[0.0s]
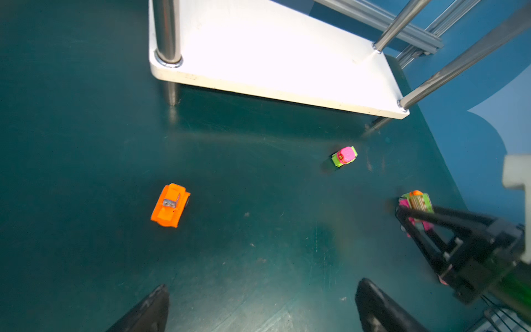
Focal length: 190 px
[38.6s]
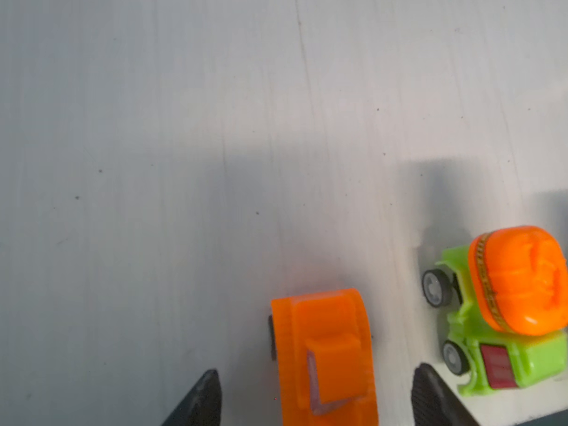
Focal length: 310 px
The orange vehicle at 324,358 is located 23 millimetres from the end effector's fingertips.
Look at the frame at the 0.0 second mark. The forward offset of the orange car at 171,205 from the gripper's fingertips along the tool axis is 111 millimetres.
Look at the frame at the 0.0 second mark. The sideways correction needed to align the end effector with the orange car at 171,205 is 96 millimetres left.
